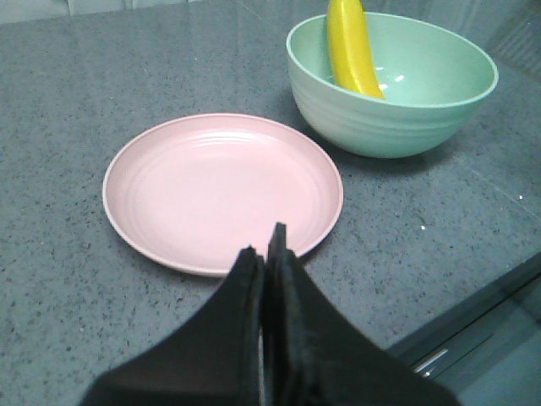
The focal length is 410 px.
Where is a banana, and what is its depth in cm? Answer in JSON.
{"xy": [350, 54], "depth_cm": 42.8}
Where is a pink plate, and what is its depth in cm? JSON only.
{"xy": [199, 188], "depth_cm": 36.8}
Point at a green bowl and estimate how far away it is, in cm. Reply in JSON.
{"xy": [436, 76], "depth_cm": 45.3}
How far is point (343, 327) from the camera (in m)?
0.078
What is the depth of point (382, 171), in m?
0.413
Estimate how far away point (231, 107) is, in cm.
47.9
